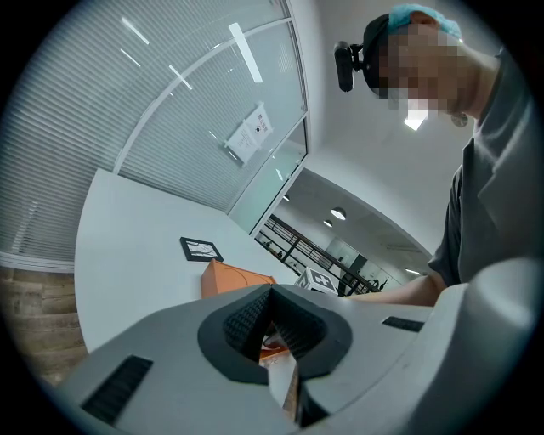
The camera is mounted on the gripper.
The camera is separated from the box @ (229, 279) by 0.32 metres.
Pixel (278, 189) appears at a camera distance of 2.26 metres.
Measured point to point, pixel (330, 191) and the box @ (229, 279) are 4.91 metres apart.
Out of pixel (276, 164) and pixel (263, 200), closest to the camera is pixel (276, 164).
